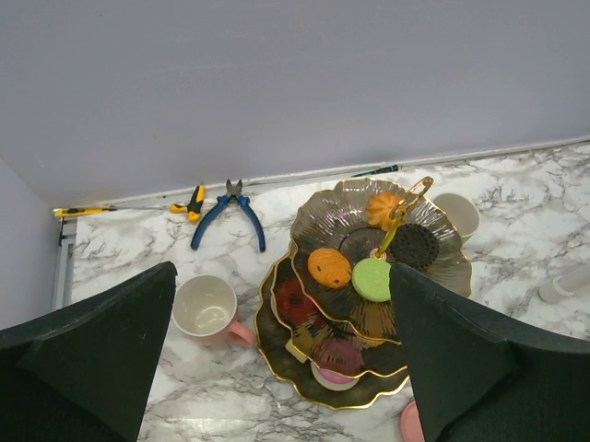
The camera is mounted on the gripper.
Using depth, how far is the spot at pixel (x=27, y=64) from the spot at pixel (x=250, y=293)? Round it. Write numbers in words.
sixteen inches
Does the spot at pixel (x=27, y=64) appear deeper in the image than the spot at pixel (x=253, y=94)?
no
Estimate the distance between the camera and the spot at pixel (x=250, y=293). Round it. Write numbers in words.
twenty-two inches
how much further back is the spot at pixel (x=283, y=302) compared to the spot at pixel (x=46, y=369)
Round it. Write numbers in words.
seventeen inches
